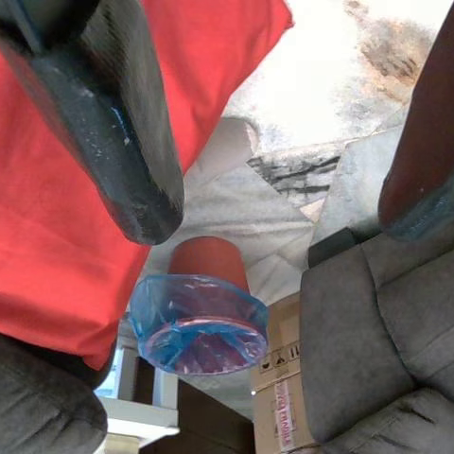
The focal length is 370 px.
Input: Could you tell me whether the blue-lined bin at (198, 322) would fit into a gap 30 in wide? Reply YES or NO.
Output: YES.
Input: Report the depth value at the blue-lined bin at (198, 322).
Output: 0.751 m.
